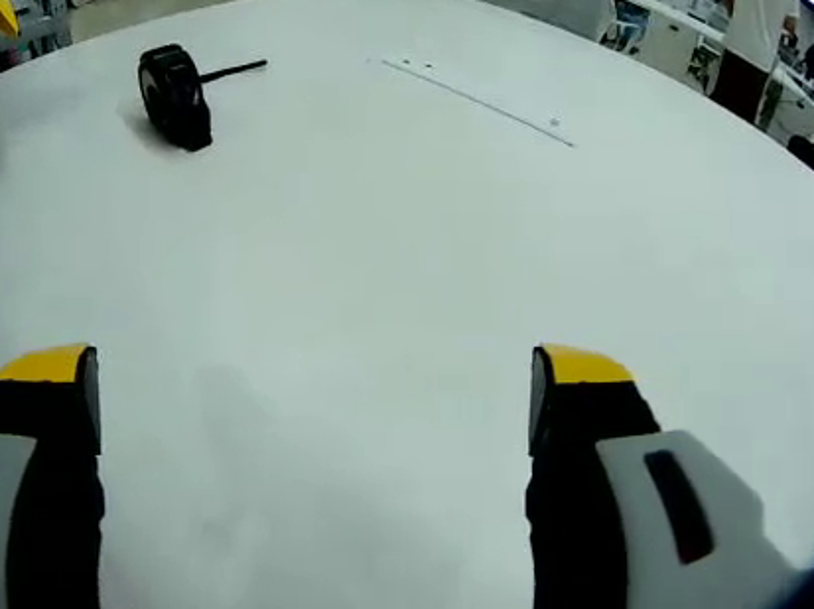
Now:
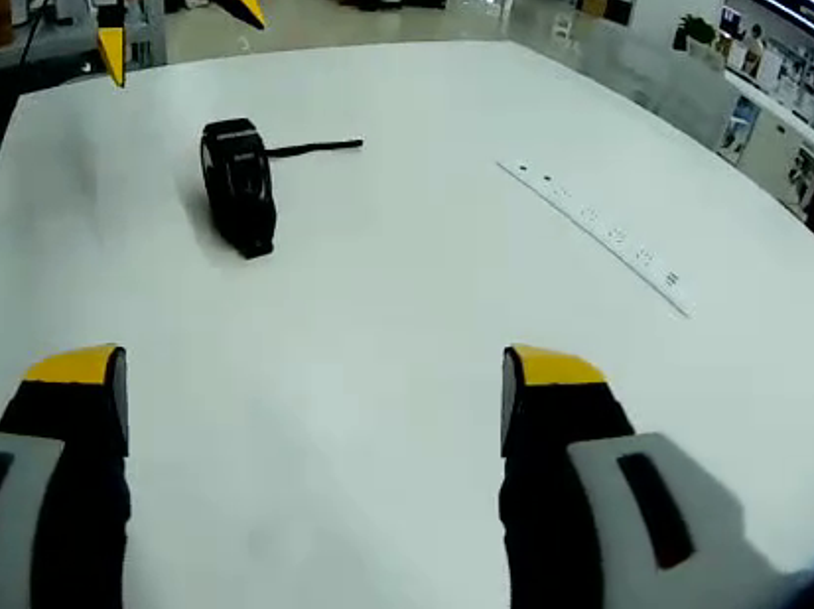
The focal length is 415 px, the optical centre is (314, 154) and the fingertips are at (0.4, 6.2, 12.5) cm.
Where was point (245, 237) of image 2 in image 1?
[187, 136]
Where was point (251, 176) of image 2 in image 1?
[186, 82]
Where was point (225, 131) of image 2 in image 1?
[159, 53]
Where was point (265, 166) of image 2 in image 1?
[195, 75]
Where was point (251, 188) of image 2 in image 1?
[188, 89]
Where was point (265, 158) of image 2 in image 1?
[194, 71]
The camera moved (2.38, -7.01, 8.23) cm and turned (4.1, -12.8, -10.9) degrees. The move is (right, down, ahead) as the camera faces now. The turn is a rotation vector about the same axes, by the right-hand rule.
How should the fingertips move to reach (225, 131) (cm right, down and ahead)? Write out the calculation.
Match in image 1: (159, 53)
Lens distortion: too large to triangulate
Depth ~ 31.7 cm
Right of the camera = (x - centre x) * depth / focal length = (225 - 314) * 31.7 / 415 = -6.8 cm
Down from the camera = (y - centre y) * depth / focal length = (131 - 154) * 31.7 / 415 = -1.8 cm
Offset = (right, down, depth) - fingertips = (-6.8, -1.8, 31.7) - (0.4, 6.2, 12.5) = (-7.2, -8.0, 19.2) cm
Between the fingers? no
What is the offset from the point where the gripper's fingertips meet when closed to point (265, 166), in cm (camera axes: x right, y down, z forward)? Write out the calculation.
Match in image 1: (195, 75)
Lens distortion: too large to triangulate
Depth ~ 31.5 cm
Right of the camera = (x - centre x) * depth / focal length = (265 - 314) * 31.5 / 415 = -3.7 cm
Down from the camera = (y - centre y) * depth / focal length = (166 - 154) * 31.5 / 415 = 0.9 cm
Offset = (right, down, depth) - fingertips = (-3.7, 0.9, 31.5) - (0.4, 6.2, 12.5) = (-4.1, -5.3, 19.0) cm
Between the fingers? no
